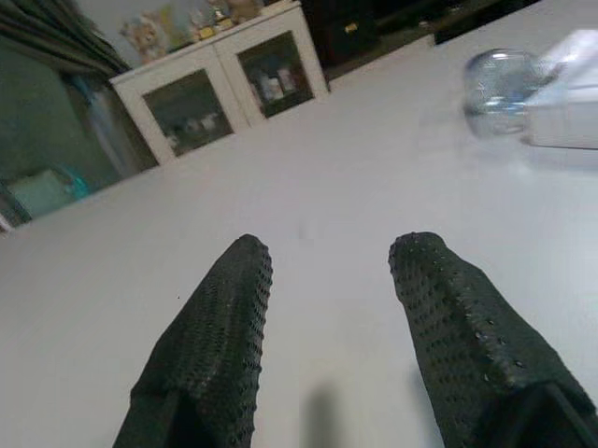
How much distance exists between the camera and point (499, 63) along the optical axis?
0.290 metres

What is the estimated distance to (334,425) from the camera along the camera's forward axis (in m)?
0.135

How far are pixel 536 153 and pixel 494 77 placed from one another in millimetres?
84

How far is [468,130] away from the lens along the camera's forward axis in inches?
12.05

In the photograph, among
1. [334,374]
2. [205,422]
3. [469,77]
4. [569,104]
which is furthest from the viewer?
[469,77]

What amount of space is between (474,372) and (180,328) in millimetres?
50

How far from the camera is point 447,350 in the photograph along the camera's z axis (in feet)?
0.230

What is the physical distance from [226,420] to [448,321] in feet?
0.140

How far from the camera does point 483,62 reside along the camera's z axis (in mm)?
295

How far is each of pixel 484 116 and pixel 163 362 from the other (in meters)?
0.314

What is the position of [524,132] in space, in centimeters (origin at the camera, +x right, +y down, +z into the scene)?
(15.8, -6.6, 26.7)

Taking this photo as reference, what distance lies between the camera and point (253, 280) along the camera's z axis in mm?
80

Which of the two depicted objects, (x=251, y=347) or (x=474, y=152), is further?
(x=474, y=152)

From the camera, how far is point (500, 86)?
0.290m

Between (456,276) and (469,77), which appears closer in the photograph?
(456,276)

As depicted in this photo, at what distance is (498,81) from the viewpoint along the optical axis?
0.290 meters

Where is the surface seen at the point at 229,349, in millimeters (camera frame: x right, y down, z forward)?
(-12, 21, 63)

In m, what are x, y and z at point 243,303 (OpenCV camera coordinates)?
(-0.011, 0.015, 0.072)

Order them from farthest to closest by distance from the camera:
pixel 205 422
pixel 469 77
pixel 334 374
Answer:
pixel 469 77 → pixel 334 374 → pixel 205 422

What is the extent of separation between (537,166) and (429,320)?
0.649 feet

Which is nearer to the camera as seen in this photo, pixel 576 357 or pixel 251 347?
pixel 251 347

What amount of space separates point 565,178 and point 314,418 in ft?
0.608

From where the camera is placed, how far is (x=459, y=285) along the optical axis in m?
0.070
